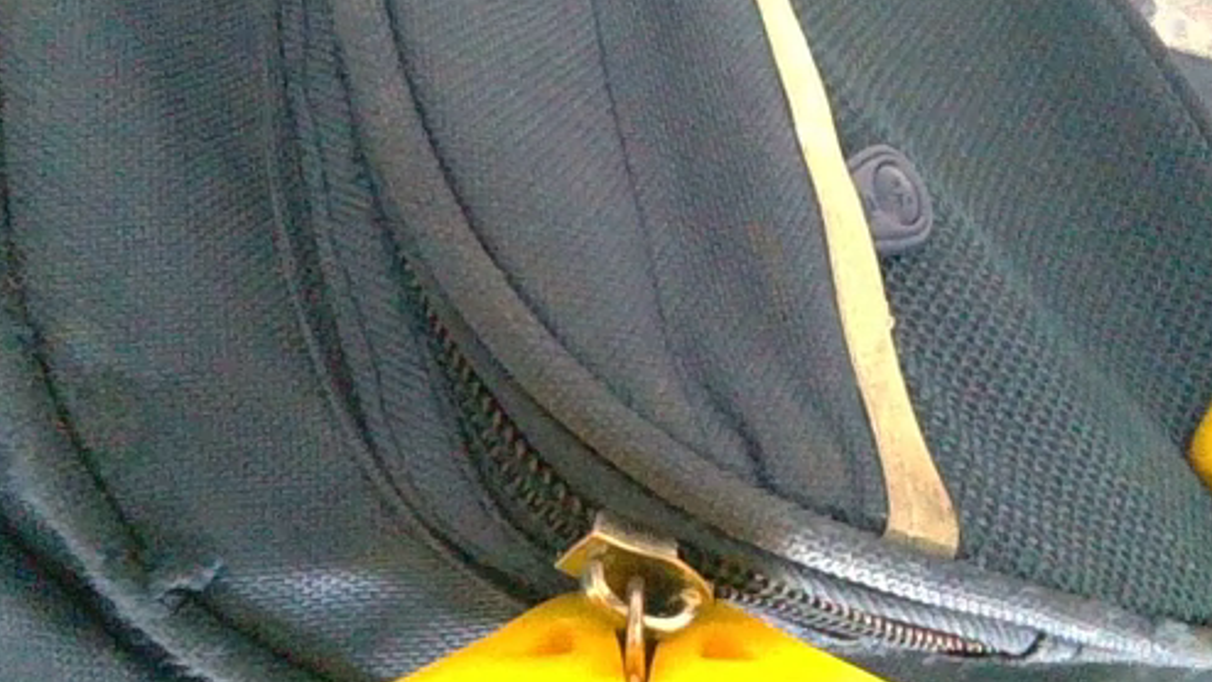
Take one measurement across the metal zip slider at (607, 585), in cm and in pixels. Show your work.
Physical span ≈ 1.1 cm
Endpoints: (568, 552), (665, 634)
Span in pixels = sqrt((665 - 568)^2 + (634 - 552)^2) = 127 px
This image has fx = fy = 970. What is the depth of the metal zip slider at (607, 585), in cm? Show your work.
Distance = focal length * physical span / span in pixels = 970 * 1.1 / 127 = 8.4 cm
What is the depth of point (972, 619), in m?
0.10
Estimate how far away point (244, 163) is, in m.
0.10
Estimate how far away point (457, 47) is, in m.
0.10
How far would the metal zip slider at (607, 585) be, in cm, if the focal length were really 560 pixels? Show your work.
Distance = focal length * physical span / span in pixels = 560 * 1.1 / 127 = 4.9 cm
